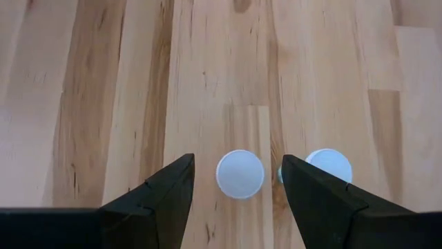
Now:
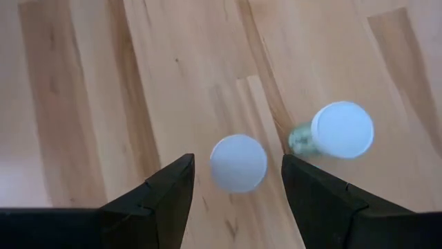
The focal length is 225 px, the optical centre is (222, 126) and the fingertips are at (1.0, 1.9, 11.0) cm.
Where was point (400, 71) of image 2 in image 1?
[382, 139]
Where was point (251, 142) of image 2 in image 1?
[253, 158]
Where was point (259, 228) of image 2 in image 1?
[232, 237]
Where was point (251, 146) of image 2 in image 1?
[253, 161]
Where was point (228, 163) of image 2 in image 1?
[233, 173]
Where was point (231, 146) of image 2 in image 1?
[239, 160]
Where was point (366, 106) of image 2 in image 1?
[350, 158]
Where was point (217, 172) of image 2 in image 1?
[221, 178]
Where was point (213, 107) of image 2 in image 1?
[224, 123]
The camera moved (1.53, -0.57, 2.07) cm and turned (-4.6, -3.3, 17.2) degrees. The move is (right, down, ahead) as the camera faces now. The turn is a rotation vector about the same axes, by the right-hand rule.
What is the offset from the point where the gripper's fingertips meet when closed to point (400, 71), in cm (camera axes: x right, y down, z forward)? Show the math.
Same point in image 1: (382, 139)
Lens distortion: small
With the camera's turn undone = (382, 139) rotated by (4.6, 3.3, -17.2) degrees = (397, 69)
Disparity in x = 397 − 400 = -3 px, too small to triangulate
Estimated depth ≈ 16.5 cm
Right of the camera ≈ 13.3 cm
Down from the camera ≈ -4.1 cm
Offset = (right, down, depth) − fingertips = (13.3, -4.1, 16.5) − (1.0, 1.9, 11.0) = (12.3, -6.0, 5.5) cm
Between the fingers? no
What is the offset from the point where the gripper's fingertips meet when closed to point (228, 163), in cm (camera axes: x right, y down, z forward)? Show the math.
Same point in image 1: (233, 173)
Lens distortion: small
With the camera's turn undone = (233, 173) rotated by (4.6, 3.3, -17.2) degrees = (256, 148)
Disparity in x = 256 − 228 = 28 px
Pixels from centre = 256 − 222 = 34 px
Depth = (focal length × move right − pixels from centre × move ahead) / disparity = (225 × 1.53 − 34 × 2.07) / 28 = (344.25 − 70.38) / 28 = 273.87 / 28 = 9.8 cm
Right of the camera = (x − centre x) × depth / focal length = (228 − 222) × 9.8 / 225 = 0.3 cm
Down from the camera = (y − centre y) × depth / focal length = (163 − 126) × 9.8 / 225 = 1.6 cm
Offset = (right, down, depth) − fingertips = (0.3, 1.6, 9.8) − (1.0, 1.9, 11.0) = (-0.7, -0.3, -1.2) cm
Between the fingers? yes
